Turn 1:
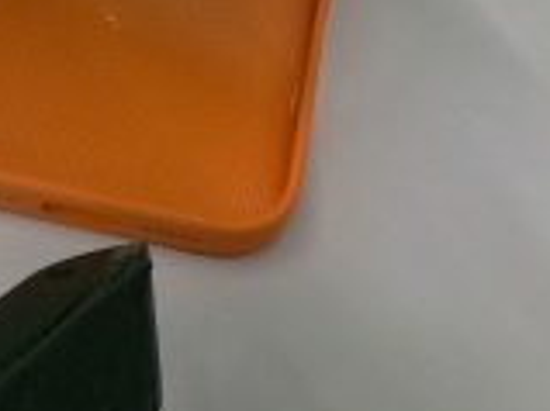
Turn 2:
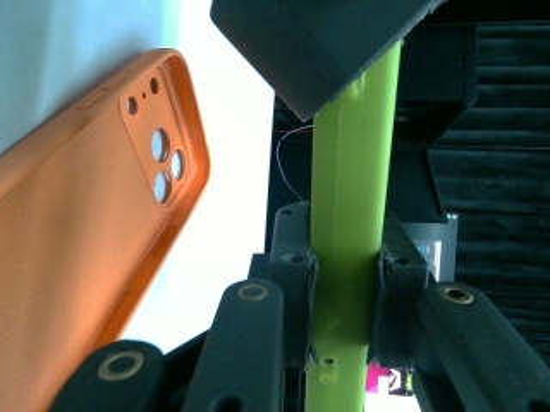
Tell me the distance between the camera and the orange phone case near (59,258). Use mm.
About 124 mm.

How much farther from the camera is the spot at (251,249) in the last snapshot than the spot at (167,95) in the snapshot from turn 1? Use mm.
196 mm.

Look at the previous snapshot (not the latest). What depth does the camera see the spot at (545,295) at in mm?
About 166 mm.

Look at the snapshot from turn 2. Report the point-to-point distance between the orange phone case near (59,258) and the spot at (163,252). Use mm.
About 53 mm.

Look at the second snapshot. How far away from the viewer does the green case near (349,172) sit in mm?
About 73 mm.

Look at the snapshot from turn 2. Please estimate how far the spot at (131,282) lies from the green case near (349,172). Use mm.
About 122 mm.

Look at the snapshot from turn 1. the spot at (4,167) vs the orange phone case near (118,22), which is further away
The orange phone case near (118,22).

